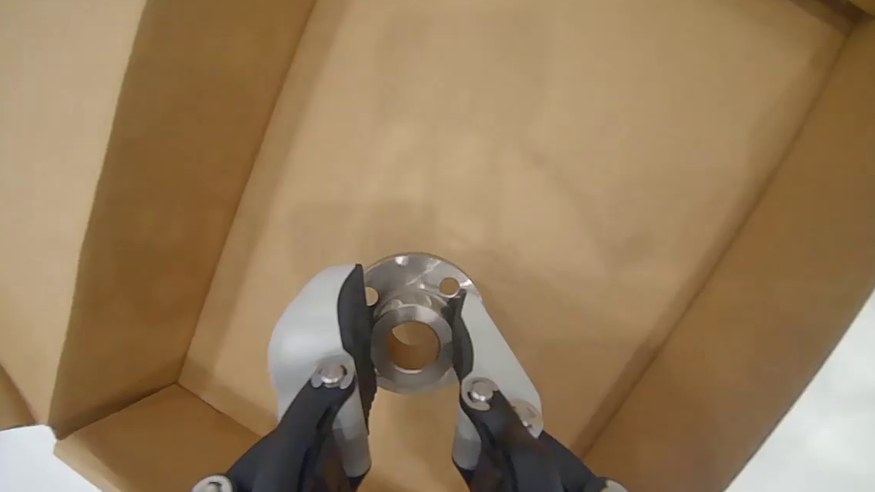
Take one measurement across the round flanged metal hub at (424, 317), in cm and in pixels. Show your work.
True size ≈ 5.0 cm
Edge pixels: (419, 253), (431, 390)
Size in the image = √((431 - 419)² + (390 - 253)²) = 138 px
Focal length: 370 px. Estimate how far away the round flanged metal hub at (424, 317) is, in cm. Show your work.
Depth = focal length · true size / size in the image = 370 · 5.0 / 138 = 13.4 cm
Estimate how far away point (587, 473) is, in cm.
7.8
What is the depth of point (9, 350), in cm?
14.3
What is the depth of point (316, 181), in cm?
17.6
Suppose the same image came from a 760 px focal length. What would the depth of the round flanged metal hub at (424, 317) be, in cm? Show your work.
Depth = focal length · true size / size in the image = 760 · 5.0 / 138 = 27.5 cm
